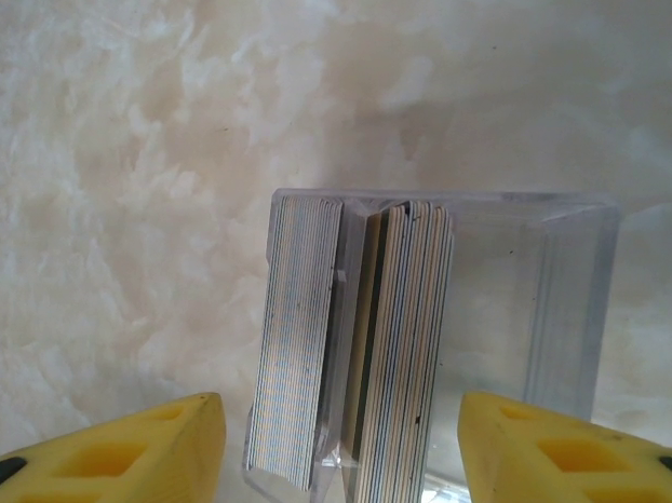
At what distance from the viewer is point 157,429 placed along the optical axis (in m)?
0.073

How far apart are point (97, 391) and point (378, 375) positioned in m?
0.231

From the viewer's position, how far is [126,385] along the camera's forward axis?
255 millimetres

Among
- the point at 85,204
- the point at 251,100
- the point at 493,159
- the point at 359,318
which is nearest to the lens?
the point at 359,318

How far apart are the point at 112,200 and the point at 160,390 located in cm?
12.3

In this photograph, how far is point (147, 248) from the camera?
25.0 centimetres

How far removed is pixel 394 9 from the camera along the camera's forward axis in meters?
0.177

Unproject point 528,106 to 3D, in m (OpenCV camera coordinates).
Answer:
(0.068, -0.051, 0.149)

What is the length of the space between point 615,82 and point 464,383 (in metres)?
0.114

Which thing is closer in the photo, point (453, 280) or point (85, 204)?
point (453, 280)

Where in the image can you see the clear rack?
(566, 302)

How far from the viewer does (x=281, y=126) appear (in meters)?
0.204

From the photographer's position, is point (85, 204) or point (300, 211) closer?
point (300, 211)

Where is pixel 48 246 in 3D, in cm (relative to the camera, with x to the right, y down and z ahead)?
(-20.9, -0.4, 30.7)

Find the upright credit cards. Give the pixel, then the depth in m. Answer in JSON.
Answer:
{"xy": [399, 345], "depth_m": 0.113}

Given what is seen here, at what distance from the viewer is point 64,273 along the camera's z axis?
295mm

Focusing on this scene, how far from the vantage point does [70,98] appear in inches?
11.82

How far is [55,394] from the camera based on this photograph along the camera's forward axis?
11.59 inches

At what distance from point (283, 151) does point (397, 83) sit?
61 mm
